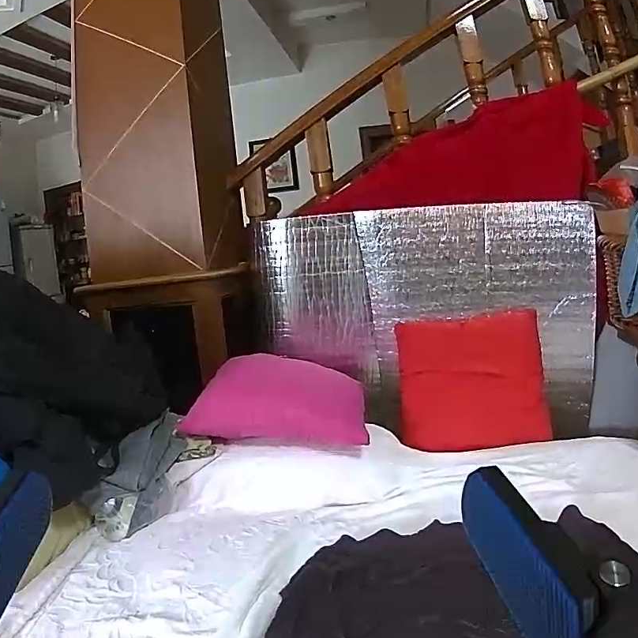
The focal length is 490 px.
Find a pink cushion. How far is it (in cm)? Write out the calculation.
Pixel: (261, 394)
Opposite edges: (202, 393), (363, 403)
Span in the image = √((363 - 202)² + (403 - 393)²) = 161 px
Real span ≈ 35.5 cm
Distance = focal length · real span / span in the image = 490 · 35.5 / 161 = 108.0 cm
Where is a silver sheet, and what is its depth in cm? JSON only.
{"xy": [340, 280], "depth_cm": 132.3}
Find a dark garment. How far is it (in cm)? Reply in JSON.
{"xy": [384, 615], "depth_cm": 47.6}
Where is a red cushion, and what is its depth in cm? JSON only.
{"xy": [472, 377], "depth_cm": 112.9}
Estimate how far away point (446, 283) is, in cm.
124.3
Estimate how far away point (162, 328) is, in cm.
126.9
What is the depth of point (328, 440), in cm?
92.7
